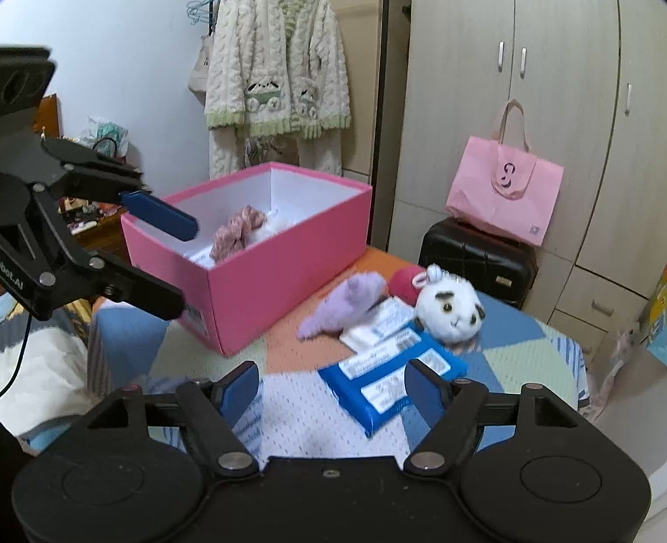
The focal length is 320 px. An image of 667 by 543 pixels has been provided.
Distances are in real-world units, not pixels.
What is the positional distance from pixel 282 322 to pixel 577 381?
0.375m

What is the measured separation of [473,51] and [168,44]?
1266 mm

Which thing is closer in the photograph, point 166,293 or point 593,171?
point 166,293

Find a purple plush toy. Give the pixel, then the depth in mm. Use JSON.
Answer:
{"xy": [342, 307], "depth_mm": 314}

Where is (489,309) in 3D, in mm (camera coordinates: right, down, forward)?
(213, 48, 411)

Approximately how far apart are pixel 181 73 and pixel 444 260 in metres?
1.408

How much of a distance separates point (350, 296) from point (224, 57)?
3.042ft

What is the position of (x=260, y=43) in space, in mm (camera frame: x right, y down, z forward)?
(-230, -746, 858)

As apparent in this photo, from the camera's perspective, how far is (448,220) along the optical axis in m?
1.000

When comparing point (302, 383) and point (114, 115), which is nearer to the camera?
point (302, 383)

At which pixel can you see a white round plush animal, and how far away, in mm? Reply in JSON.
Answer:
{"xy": [451, 311], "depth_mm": 318}

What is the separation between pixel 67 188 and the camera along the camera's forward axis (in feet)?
0.477

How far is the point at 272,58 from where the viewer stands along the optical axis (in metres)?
0.897

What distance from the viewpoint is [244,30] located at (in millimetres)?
798

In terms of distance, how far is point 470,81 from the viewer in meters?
0.835

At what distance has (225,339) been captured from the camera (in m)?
0.301

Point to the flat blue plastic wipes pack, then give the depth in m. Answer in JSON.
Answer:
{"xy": [390, 381], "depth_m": 0.285}

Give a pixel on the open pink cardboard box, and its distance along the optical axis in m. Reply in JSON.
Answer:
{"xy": [265, 287], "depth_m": 0.326}

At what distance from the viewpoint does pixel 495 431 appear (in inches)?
9.42

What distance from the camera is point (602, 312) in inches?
33.28

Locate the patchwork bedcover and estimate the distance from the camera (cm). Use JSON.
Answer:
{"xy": [292, 409], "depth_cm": 27.1}

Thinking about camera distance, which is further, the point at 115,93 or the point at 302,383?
the point at 115,93
